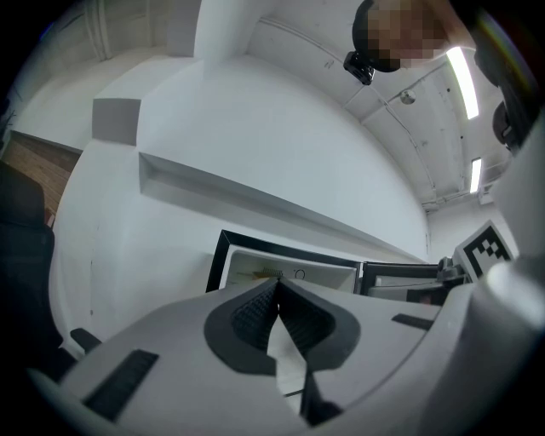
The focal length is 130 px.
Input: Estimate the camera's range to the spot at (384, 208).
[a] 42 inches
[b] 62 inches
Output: a
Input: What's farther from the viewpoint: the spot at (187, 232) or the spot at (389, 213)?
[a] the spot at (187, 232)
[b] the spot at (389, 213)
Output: b
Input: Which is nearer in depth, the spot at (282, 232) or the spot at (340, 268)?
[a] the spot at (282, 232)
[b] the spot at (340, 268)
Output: b
